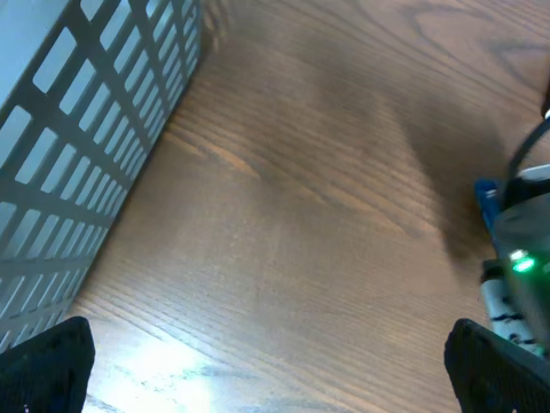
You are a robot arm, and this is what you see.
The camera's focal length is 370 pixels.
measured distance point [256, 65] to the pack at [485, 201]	10.8 inches
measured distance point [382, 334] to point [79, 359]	13.0 inches
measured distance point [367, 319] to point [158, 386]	8.2 inches
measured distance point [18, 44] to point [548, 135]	19.8 inches
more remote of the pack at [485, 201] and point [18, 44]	the pack at [485, 201]
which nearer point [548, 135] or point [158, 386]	point [158, 386]
